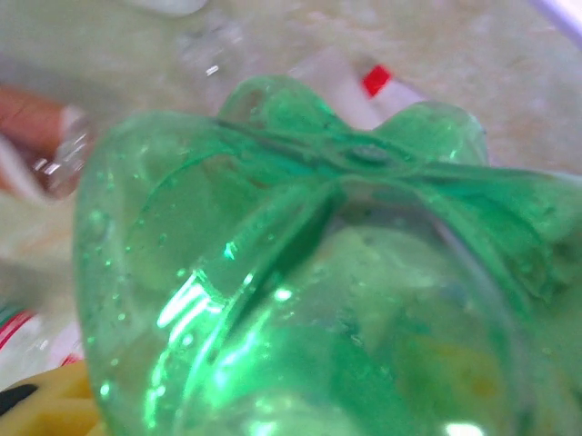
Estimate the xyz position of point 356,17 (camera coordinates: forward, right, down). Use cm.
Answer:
(33.9, 6.2, -19.2)

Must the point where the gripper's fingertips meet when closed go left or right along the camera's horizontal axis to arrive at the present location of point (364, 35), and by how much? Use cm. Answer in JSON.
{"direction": "right", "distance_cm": 6.9}

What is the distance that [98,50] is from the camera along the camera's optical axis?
25.3 centimetres

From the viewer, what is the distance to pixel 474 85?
15.54 inches

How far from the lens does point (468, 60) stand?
1.293 ft

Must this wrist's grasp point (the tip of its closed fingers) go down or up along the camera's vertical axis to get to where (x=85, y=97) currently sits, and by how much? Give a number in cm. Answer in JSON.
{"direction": "up", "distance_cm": 11.4}

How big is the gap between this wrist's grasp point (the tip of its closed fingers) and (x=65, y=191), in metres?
0.180

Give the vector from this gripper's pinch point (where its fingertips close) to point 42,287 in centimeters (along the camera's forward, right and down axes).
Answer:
(13.6, -16.4, 1.6)

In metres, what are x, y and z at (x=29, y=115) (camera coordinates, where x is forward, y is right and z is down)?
(0.183, -0.135, -0.053)

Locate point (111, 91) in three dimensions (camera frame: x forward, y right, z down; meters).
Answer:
(0.255, -0.129, -0.091)

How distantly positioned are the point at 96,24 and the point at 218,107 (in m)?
0.101

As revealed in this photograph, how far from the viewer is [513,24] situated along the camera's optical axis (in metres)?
0.427

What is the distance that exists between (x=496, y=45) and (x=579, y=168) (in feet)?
0.650

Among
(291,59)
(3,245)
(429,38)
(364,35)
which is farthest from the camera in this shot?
(429,38)

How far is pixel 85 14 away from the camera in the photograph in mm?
251

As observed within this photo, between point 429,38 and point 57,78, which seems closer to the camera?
point 57,78

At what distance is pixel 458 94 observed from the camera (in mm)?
385

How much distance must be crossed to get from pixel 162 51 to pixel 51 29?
2.82 inches

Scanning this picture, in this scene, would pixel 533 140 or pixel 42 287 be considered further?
pixel 533 140

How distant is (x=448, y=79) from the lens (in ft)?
1.248

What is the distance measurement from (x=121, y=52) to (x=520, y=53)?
17.47 inches

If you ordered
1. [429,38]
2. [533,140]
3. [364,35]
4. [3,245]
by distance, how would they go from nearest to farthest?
[3,245] → [364,35] → [429,38] → [533,140]

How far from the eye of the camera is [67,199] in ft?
0.788

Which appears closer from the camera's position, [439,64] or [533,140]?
[439,64]

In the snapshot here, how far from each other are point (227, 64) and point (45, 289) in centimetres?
21.1

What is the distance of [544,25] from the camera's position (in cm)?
44.9

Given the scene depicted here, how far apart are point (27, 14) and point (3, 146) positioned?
12.2cm
